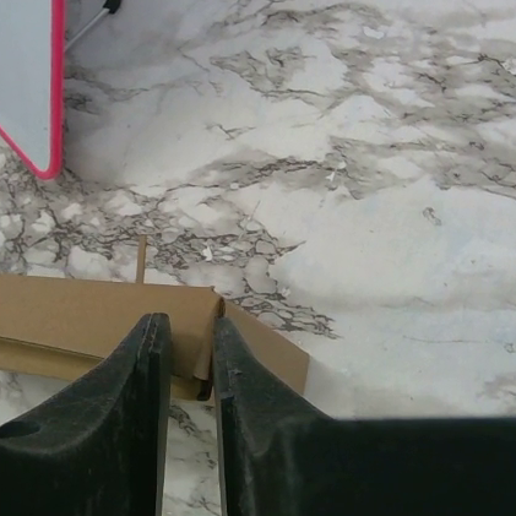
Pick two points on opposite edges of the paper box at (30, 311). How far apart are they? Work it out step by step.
Actual size ≈ 3.4 cm
Opposite edges: (27, 373), (33, 276)
Size in the image = √((33 − 27)² + (373 − 276)²) = 97 px
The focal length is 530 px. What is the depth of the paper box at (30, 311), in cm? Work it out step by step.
Distance = focal length × actual size ÷ size in the image = 530 × 3.4 ÷ 97 = 18.6 cm
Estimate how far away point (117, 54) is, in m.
0.418
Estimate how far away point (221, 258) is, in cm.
31.9
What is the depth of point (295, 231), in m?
0.308
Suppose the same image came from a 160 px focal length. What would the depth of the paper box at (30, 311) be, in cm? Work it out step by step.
Distance = focal length × actual size ÷ size in the image = 160 × 3.4 ÷ 97 = 5.6 cm
